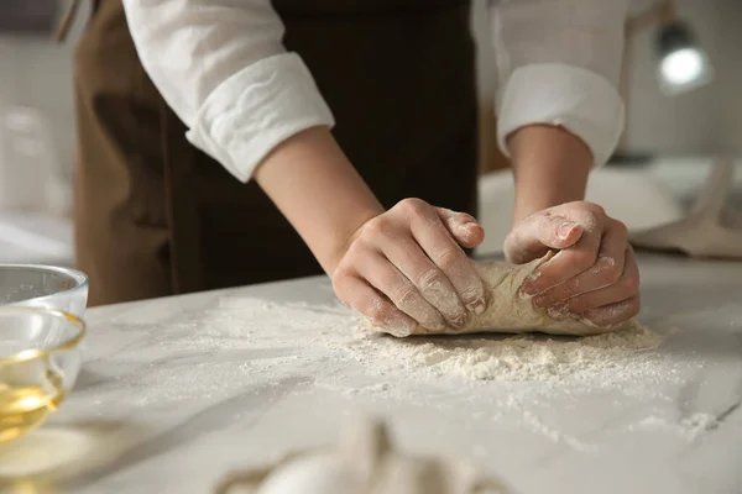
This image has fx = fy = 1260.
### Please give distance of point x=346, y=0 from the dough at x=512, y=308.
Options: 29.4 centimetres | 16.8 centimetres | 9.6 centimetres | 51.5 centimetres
51.5 centimetres

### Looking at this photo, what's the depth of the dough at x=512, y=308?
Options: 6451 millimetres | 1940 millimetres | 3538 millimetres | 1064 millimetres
1064 millimetres

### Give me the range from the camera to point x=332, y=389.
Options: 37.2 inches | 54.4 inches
37.2 inches

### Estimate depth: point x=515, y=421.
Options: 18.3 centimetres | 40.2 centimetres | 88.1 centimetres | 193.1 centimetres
88.1 centimetres

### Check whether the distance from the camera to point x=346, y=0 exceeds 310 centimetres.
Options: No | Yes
No

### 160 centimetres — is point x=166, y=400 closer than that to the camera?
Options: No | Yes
Yes

